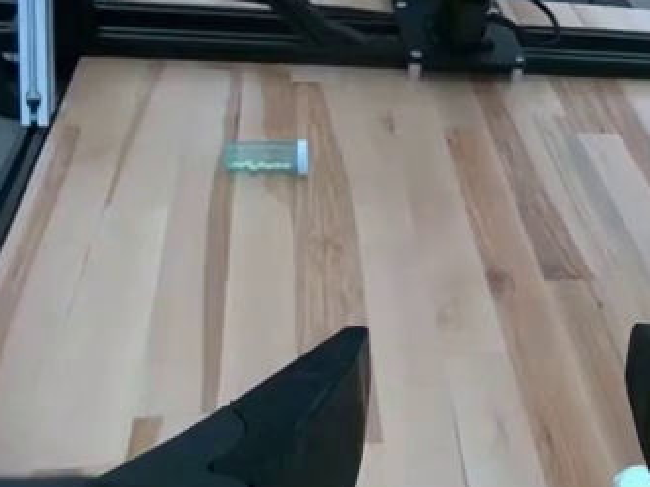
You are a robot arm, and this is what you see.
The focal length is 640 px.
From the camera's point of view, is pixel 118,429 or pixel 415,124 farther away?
Pixel 415,124.
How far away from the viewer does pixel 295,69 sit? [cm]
63.0cm.
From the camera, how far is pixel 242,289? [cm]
43.3cm.
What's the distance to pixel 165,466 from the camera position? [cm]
6.4cm.
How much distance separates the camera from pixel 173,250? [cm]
45.8cm.
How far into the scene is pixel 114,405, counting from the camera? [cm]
37.5cm.
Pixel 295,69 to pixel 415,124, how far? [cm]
13.7cm.
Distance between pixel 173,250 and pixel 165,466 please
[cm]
40.4cm.
